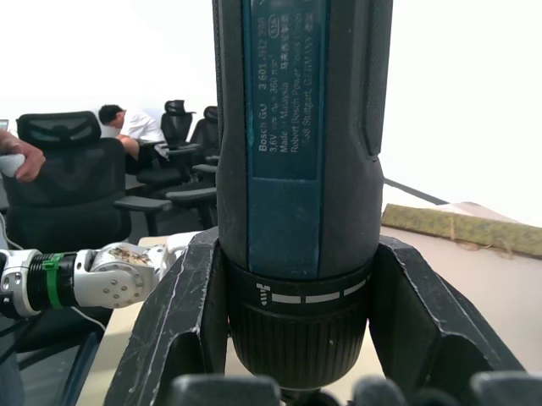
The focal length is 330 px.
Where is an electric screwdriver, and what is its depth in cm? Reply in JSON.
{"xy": [301, 63], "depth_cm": 5.8}
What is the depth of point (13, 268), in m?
0.323
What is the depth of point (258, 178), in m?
0.064
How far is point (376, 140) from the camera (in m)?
0.064
